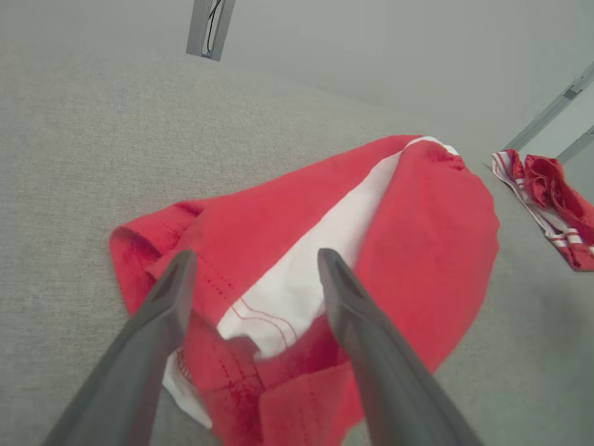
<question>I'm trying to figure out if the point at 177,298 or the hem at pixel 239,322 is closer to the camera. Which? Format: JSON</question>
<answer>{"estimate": "point at 177,298"}</answer>
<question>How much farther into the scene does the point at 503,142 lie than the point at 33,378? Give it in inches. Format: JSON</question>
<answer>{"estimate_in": 37.6}</answer>
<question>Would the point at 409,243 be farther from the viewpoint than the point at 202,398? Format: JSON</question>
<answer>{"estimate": true}</answer>
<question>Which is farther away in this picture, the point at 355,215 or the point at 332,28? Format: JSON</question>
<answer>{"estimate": "point at 332,28"}</answer>
